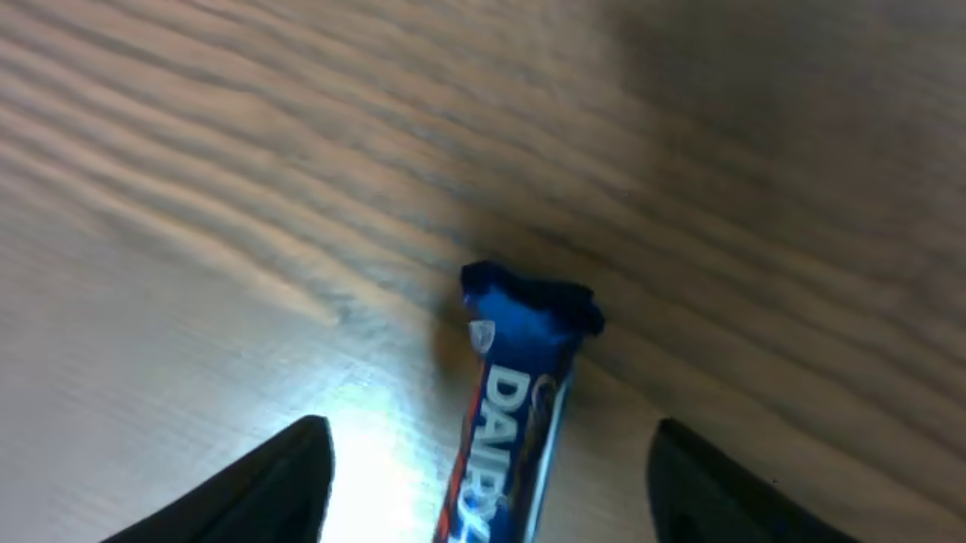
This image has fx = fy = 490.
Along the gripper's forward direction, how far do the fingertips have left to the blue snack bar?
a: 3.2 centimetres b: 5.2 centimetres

a

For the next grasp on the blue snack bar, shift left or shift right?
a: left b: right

b

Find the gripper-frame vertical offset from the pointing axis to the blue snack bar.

Up by 1.0 centimetres

